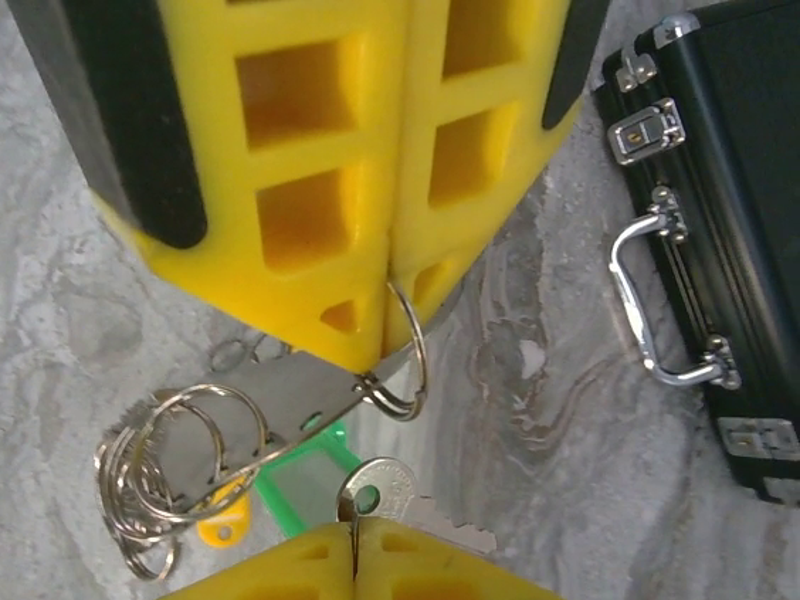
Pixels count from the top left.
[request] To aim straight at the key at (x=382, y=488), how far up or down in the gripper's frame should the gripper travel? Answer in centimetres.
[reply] up 0.8
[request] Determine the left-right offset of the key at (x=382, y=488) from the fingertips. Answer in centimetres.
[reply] right 0.5
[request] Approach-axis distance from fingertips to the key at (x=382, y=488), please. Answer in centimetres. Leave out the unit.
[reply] 0.6
